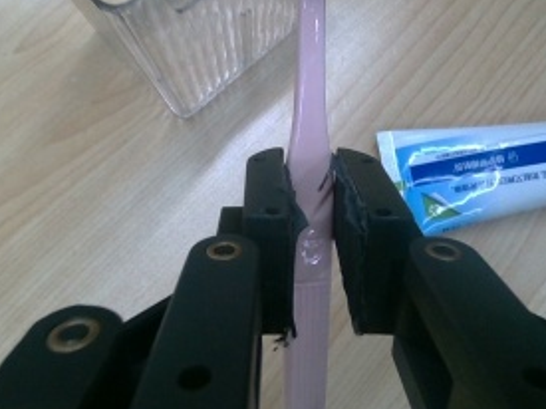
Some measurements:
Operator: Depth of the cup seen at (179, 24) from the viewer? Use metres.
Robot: Roughly 0.158 metres.
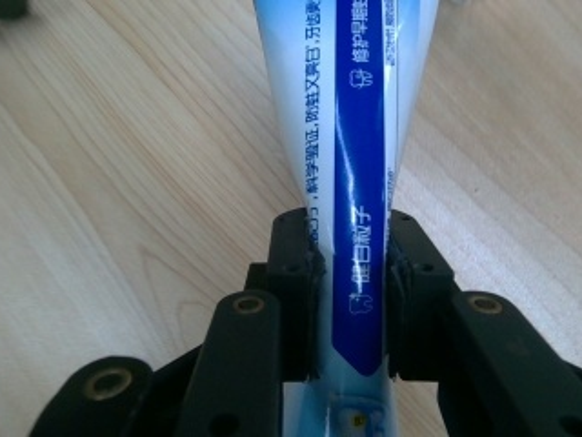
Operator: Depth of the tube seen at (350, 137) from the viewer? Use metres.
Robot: Roughly 0.084 metres.
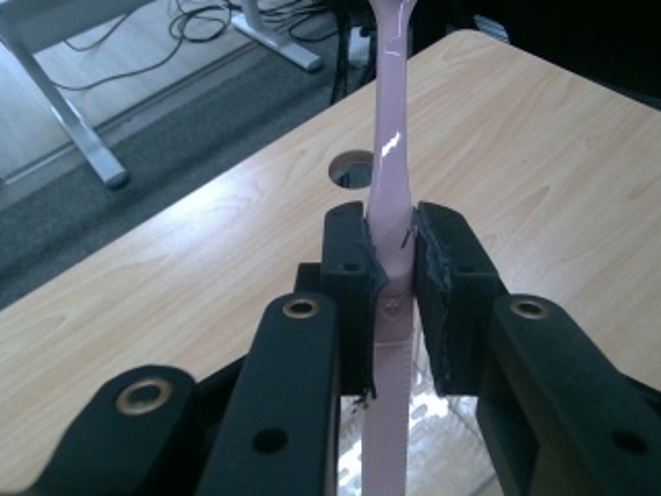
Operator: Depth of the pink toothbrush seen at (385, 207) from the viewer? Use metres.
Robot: Roughly 0.099 metres.
